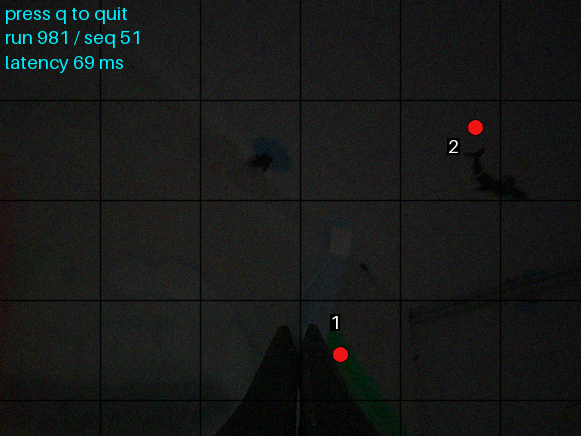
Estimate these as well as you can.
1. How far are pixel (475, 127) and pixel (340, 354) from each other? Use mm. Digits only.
436
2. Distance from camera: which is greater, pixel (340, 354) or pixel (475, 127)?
pixel (475, 127)
